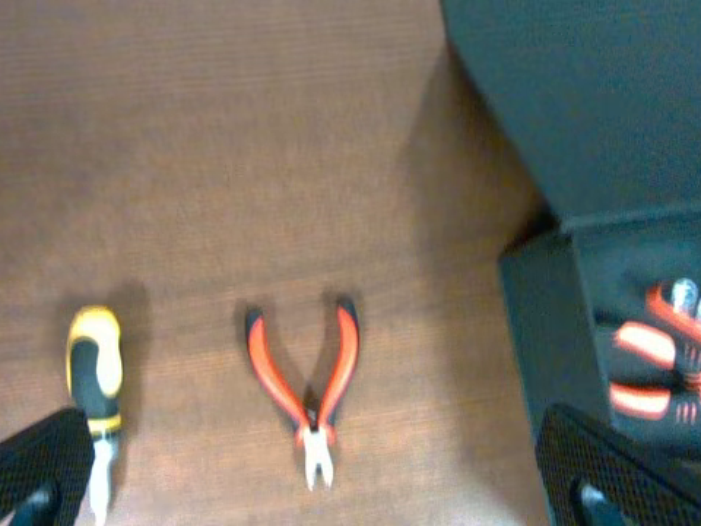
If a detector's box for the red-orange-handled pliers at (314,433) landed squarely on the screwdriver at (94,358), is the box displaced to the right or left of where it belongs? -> left
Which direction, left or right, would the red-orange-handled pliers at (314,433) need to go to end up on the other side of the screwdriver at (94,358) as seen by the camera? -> left
